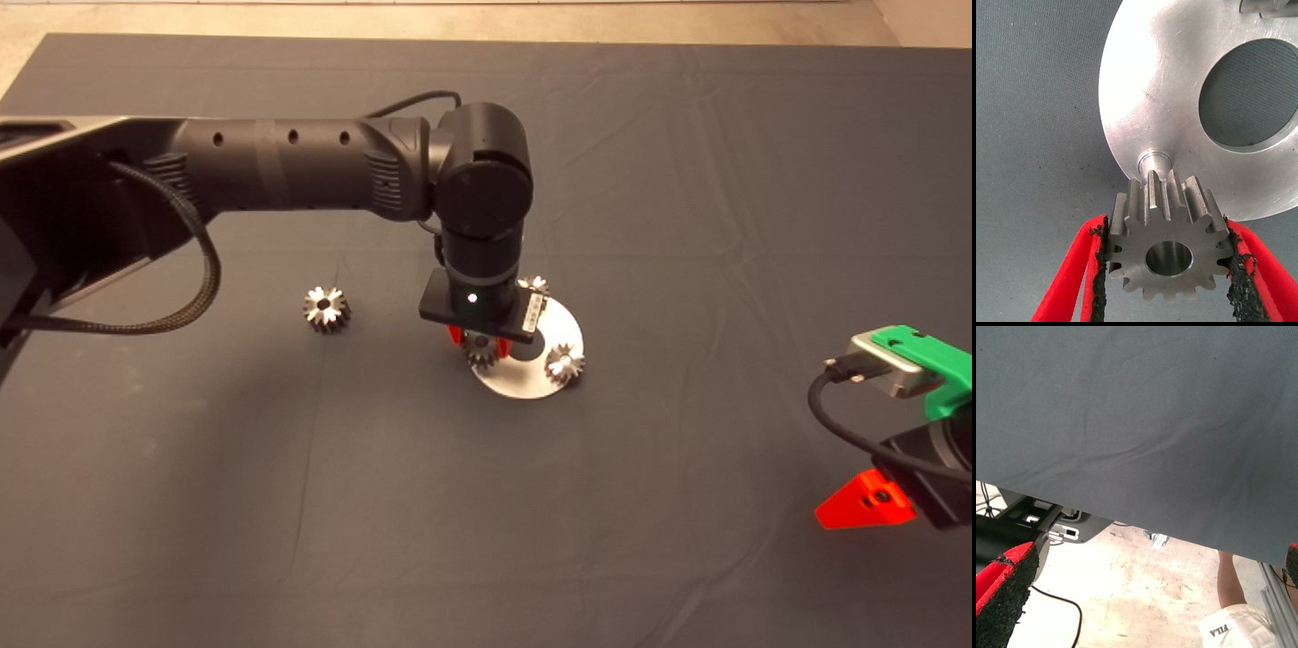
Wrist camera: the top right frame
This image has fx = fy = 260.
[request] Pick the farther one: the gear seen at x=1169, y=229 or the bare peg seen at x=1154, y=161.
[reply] The bare peg is the more distant one.
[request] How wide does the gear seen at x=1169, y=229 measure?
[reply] Looks like 3.9cm.
